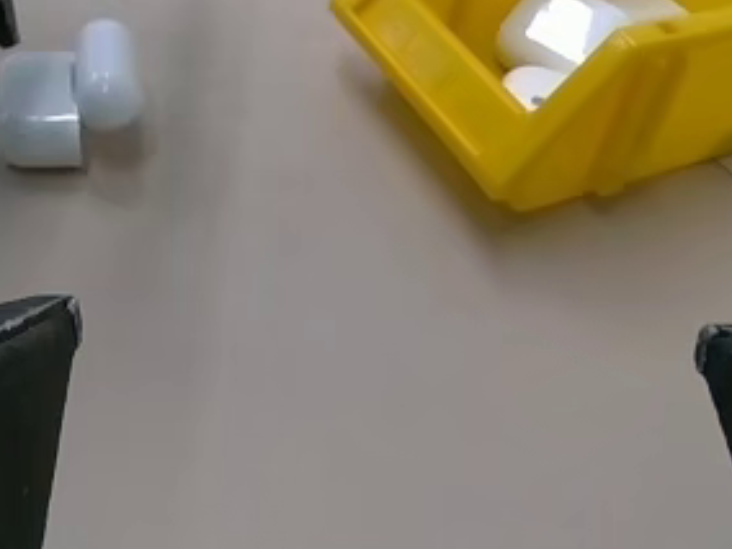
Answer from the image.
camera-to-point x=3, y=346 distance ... 78 mm
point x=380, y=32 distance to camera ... 359 mm
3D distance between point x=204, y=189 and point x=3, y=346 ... 254 mm
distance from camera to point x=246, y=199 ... 329 mm
